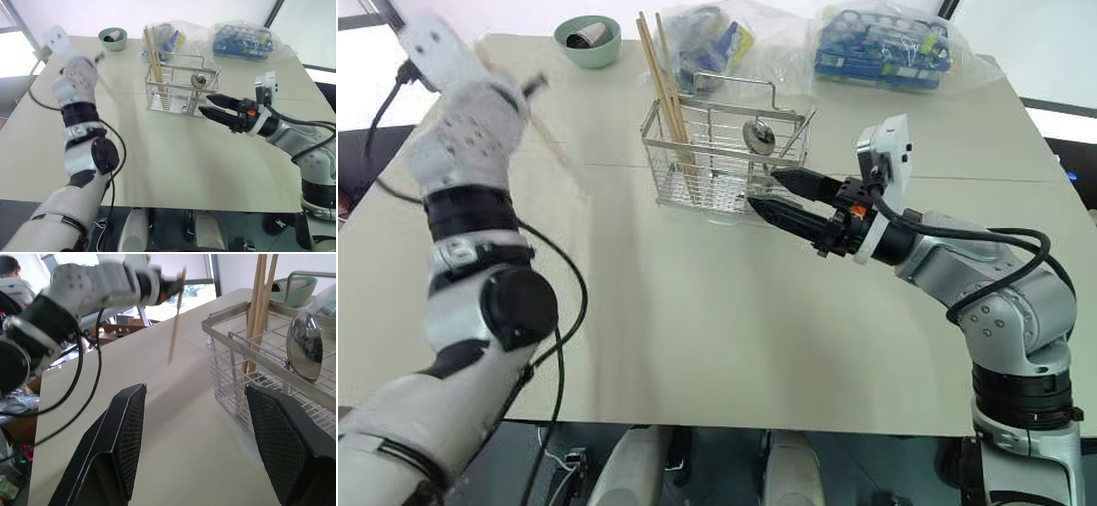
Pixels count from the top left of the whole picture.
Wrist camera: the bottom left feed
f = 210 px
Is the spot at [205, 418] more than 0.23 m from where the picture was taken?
yes
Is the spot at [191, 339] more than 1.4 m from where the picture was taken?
no
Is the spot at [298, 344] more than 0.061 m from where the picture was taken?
yes
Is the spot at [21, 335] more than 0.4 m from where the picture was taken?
no
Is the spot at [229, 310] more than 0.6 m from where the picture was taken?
no
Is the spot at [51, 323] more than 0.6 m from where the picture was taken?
no
